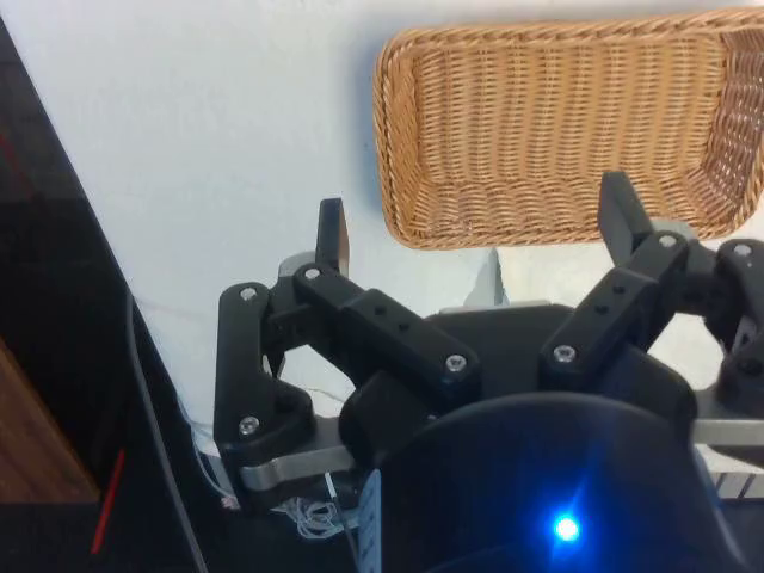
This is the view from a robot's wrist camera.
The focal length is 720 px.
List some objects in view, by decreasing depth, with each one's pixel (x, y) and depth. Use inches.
- brown wooden board: [38, 464]; 42.0 in
- brown wicker basket: [507, 134]; 23.5 in

